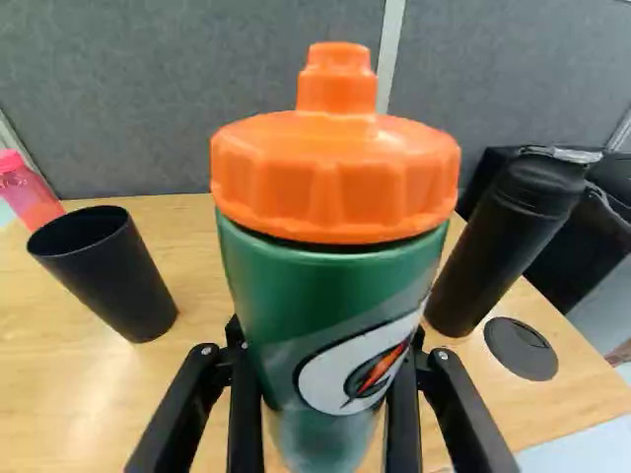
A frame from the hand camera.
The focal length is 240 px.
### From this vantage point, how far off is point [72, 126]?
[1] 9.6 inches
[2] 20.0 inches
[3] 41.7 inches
2

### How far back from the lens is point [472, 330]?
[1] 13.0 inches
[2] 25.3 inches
1

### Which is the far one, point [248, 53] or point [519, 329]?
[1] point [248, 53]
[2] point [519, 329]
1

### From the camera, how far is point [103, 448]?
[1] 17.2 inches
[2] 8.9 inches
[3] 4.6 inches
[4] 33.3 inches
2

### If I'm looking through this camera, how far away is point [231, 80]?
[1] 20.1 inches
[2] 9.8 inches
1

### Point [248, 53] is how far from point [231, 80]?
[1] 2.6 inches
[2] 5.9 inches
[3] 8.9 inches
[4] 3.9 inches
1

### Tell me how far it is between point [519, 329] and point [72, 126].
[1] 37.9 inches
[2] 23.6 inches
1

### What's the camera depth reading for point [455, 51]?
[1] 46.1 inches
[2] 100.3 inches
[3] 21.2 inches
3

